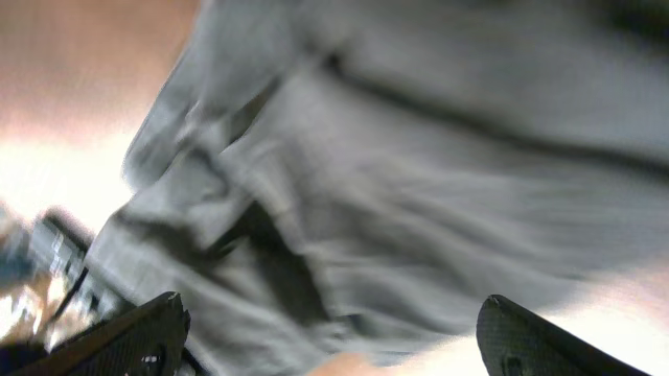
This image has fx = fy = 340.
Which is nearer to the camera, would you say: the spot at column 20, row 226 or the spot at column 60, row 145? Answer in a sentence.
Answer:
The spot at column 60, row 145 is closer to the camera.
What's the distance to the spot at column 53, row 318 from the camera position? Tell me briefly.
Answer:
Maybe 0.458 metres.
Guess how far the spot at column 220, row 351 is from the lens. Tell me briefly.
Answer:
About 0.272 metres.
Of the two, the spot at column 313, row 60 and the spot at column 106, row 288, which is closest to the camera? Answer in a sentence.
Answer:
The spot at column 313, row 60 is closest.
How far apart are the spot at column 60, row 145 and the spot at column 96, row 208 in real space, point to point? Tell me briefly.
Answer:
About 0.088 metres apart.
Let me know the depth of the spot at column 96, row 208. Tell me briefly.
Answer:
About 0.405 metres.
